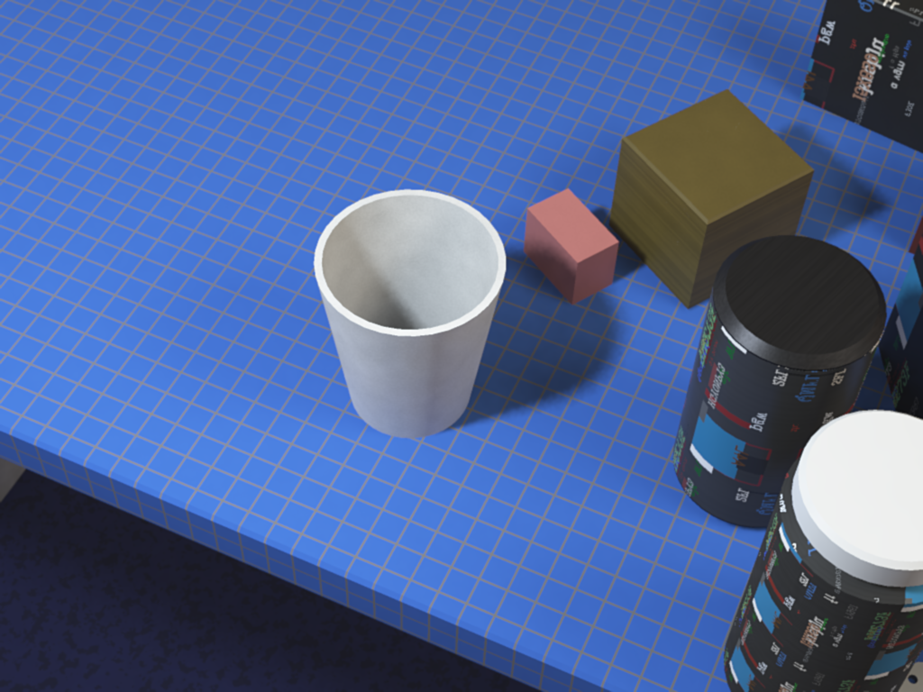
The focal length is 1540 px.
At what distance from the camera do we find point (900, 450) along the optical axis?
0.516m

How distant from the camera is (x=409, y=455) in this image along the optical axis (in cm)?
68.2

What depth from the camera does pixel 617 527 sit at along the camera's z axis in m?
0.663

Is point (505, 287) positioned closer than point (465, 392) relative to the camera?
No

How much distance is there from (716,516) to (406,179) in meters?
0.241

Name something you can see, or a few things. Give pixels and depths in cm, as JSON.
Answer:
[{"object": "cup", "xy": [410, 286], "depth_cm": 69.2}, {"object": "can", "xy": [772, 369], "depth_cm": 57.3}]

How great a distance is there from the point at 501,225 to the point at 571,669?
239 millimetres

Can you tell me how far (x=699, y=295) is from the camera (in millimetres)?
731

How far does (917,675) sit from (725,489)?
106mm

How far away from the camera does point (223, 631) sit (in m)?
1.518

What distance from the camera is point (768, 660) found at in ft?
1.861

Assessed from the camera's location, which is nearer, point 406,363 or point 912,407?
point 406,363

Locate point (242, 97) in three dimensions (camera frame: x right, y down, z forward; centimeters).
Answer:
(-11.5, -13.1, 81.5)

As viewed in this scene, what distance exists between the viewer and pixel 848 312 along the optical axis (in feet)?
1.905

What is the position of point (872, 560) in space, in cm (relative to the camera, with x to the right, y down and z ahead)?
(13.1, 6.8, 49.1)

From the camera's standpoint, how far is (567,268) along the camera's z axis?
2.371 ft

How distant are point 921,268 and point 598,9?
28.2 centimetres

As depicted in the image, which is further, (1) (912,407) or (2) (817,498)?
(1) (912,407)
